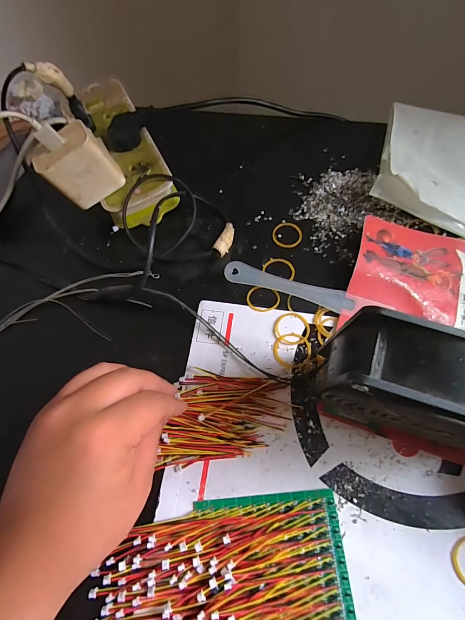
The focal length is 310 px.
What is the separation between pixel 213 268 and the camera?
308 millimetres

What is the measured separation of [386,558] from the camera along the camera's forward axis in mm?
213

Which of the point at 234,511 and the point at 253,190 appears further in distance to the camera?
the point at 253,190

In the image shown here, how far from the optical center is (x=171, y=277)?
307 millimetres

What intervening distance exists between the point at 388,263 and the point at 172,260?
0.668 feet

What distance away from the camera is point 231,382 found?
257 mm

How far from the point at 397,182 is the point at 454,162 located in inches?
3.55

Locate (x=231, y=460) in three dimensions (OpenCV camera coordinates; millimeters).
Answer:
(-1, 115, 239)

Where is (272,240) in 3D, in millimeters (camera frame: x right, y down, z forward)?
(41, -71, 321)

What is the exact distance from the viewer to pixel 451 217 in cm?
30.1

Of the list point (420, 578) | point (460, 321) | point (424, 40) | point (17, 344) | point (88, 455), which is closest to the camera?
point (88, 455)

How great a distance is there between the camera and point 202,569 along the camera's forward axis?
8.00 inches

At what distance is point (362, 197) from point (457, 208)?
0.090 m

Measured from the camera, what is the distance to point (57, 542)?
0.480 feet

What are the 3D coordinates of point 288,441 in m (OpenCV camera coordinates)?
(0.044, 0.102, 0.242)

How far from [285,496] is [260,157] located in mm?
340

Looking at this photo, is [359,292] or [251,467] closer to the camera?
[251,467]

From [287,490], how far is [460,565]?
12.1cm

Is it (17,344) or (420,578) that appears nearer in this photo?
(420,578)

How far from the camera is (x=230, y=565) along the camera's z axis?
201mm

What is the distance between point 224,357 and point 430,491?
18.1 cm

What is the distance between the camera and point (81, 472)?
0.493 feet

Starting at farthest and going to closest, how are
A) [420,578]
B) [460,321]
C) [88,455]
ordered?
1. [460,321]
2. [420,578]
3. [88,455]
